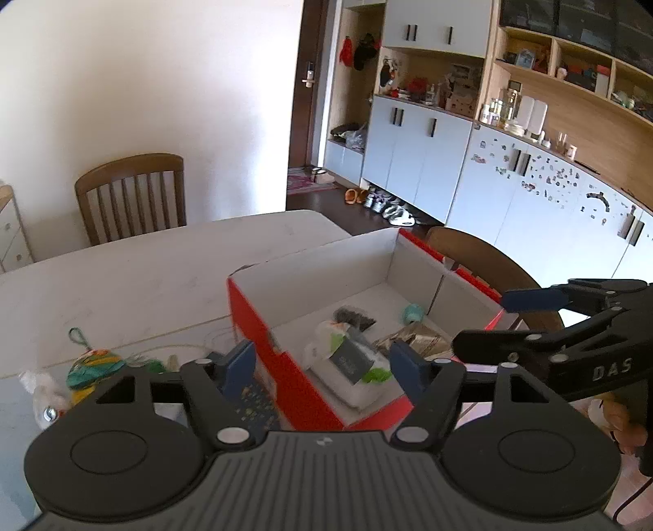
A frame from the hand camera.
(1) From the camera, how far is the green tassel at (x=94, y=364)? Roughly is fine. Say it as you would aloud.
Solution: twenty-seven centimetres
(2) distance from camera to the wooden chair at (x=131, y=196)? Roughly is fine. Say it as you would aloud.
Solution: one hundred two centimetres
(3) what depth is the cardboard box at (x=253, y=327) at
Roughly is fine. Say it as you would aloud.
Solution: thirty centimetres
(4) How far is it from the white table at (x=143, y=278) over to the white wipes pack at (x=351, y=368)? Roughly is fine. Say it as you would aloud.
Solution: thirty-eight centimetres
